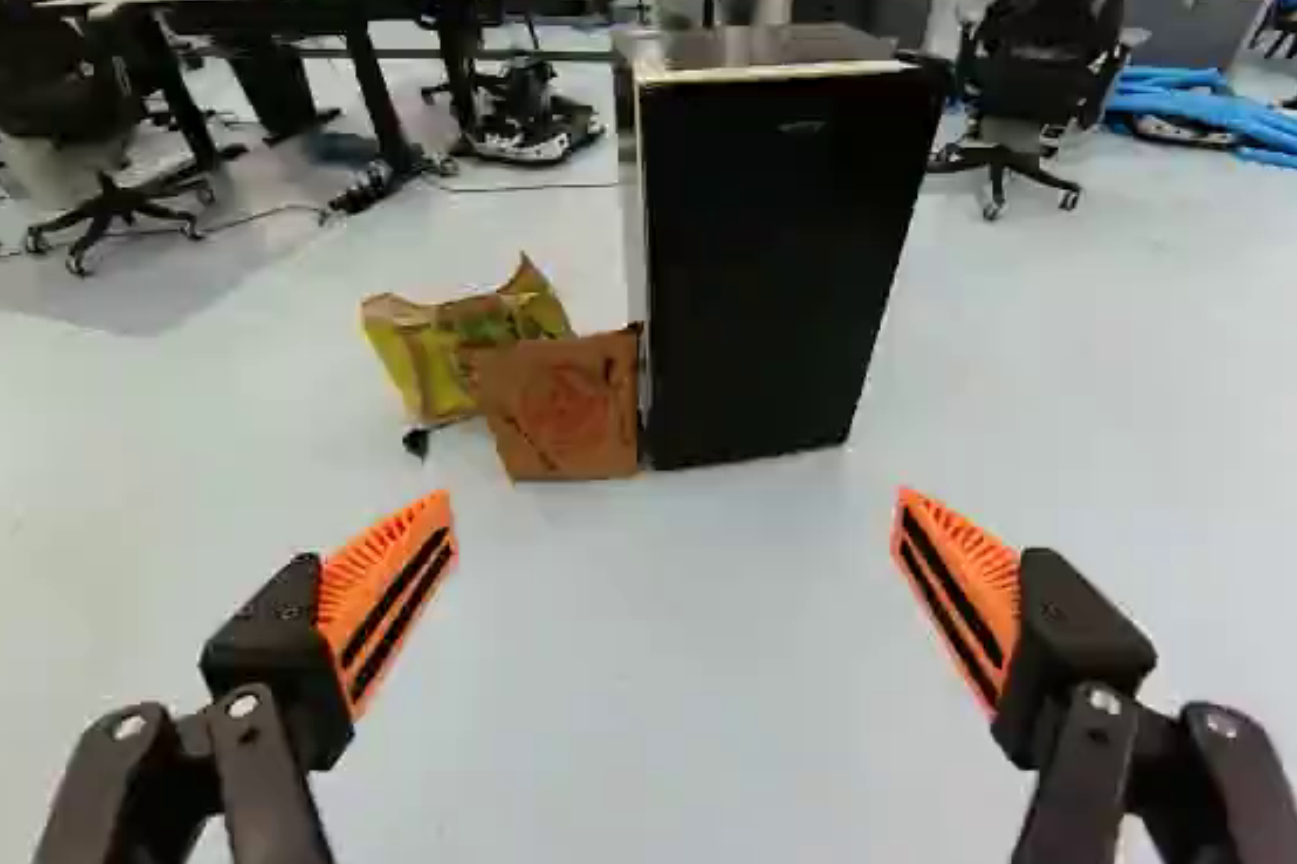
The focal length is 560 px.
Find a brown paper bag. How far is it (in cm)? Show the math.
Pixel: (556, 394)
Endpoints: (488, 420), (635, 401)
Span in pixels = √((635 - 488)² + (420 - 401)²) = 148 px
Physical span ≈ 30.4 cm
Depth = focal length · physical span / span in pixels = 560 · 30.4 / 148 = 115.0 cm
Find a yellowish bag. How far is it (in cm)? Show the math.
Pixel: (420, 340)
Endpoints: (390, 373), (550, 285)
Span in pixels = √((550 - 390)² + (373 - 285)²) = 183 px
Physical span ≈ 43.5 cm
Depth = focal length · physical span / span in pixels = 560 · 43.5 / 183 = 133.1 cm
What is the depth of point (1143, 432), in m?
1.33
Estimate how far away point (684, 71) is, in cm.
79.4
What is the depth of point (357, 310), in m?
1.75
